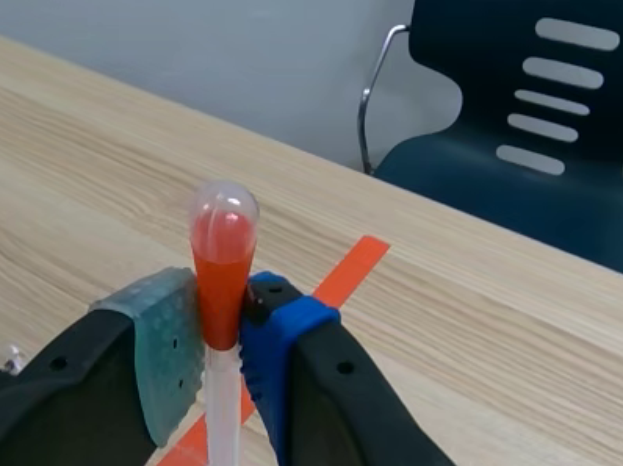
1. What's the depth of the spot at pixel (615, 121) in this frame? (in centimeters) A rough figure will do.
Around 91cm
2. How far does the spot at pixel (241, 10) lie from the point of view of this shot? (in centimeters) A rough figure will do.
Around 98cm
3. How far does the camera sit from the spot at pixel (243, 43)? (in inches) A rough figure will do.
Around 40in
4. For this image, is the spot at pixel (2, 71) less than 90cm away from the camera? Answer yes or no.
Yes
